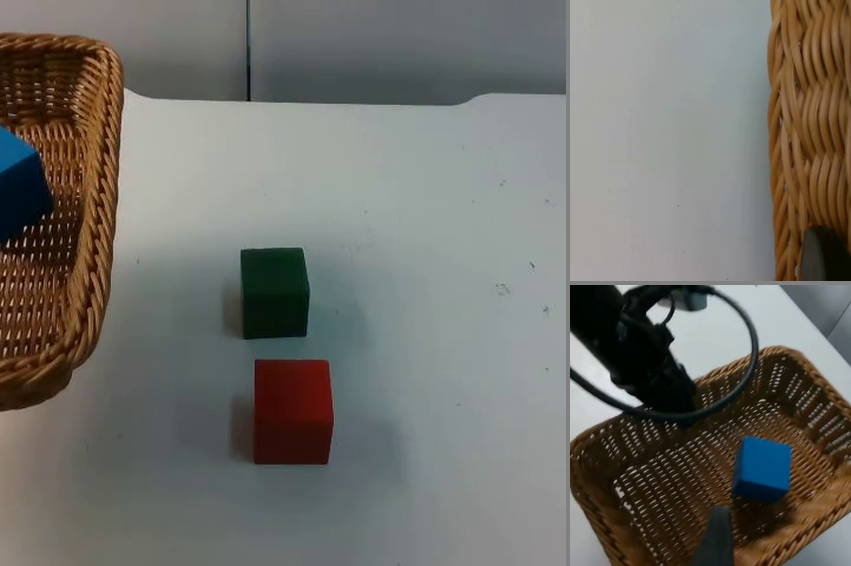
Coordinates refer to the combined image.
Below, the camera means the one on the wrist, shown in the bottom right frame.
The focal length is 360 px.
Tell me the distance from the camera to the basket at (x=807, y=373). 43.8 cm
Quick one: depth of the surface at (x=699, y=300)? 32.5 cm
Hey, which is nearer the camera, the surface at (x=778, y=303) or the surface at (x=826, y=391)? The surface at (x=826, y=391)
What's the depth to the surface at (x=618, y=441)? 39.8 cm
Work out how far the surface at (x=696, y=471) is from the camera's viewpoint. 44.5 cm
